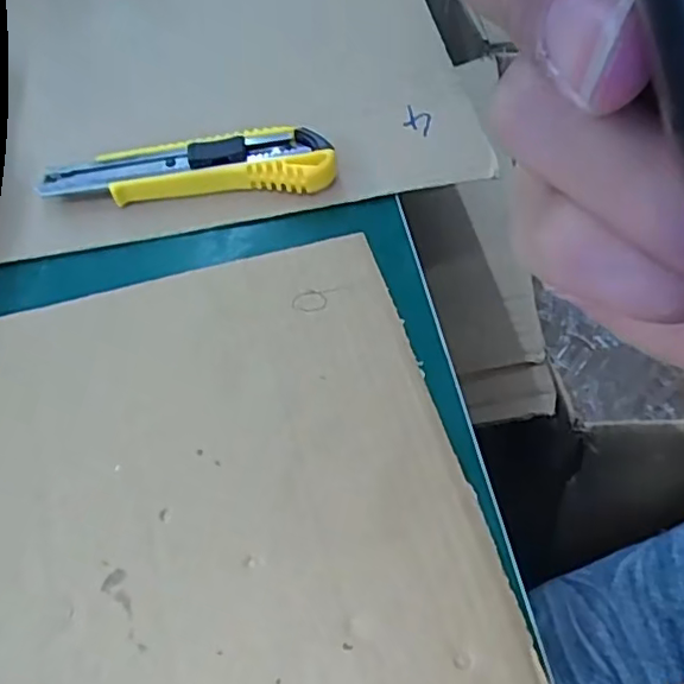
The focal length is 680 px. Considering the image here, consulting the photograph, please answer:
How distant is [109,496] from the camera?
0.892 ft

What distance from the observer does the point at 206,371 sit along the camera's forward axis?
0.299 m

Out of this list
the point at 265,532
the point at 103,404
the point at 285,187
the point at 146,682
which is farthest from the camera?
the point at 285,187

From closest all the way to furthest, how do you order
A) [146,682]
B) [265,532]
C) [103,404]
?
1. [146,682]
2. [265,532]
3. [103,404]

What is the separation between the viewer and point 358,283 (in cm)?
32.2

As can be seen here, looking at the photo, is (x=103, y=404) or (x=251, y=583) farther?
(x=103, y=404)

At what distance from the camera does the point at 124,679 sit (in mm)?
238

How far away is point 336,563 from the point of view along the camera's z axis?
257 millimetres

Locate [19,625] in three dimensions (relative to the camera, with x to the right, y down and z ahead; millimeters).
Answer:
(-118, 104, 248)

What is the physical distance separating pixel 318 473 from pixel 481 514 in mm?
67

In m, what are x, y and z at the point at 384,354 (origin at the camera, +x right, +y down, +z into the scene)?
(0.019, 0.006, 0.303)

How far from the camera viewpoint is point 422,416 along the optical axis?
11.31 inches

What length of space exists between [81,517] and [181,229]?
0.147m

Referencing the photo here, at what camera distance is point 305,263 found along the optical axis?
1.072 feet

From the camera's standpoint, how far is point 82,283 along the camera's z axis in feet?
1.066

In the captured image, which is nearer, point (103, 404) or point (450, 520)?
point (450, 520)

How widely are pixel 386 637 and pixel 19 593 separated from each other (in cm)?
13.8

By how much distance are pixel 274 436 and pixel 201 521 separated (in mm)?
45

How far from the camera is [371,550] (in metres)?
0.259

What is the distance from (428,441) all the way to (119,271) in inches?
6.67

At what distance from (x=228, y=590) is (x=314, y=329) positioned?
0.118 m

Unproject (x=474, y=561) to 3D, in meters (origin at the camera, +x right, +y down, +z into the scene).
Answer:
(0.050, 0.083, 0.256)

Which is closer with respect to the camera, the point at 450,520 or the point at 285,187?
the point at 450,520
